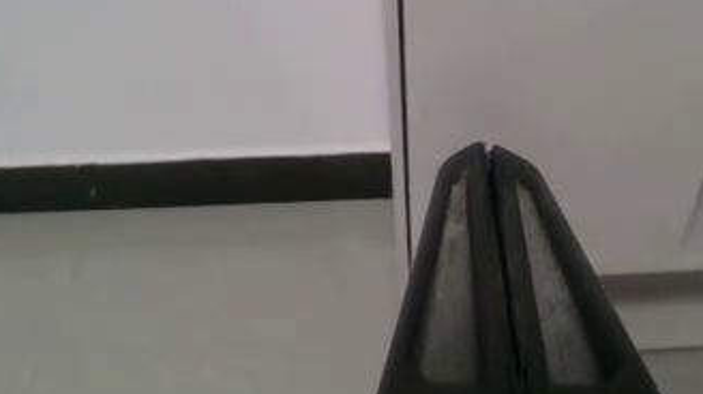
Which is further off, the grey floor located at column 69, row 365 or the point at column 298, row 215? the point at column 298, row 215
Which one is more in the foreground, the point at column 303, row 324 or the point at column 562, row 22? the point at column 562, row 22
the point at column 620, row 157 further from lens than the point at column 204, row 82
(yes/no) no
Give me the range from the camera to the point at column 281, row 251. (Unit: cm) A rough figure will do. 87 cm
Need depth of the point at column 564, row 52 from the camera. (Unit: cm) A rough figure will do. 47 cm
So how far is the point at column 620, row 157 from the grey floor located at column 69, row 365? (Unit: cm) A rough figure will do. 60 cm
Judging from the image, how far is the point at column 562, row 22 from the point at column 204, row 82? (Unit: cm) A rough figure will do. 48 cm
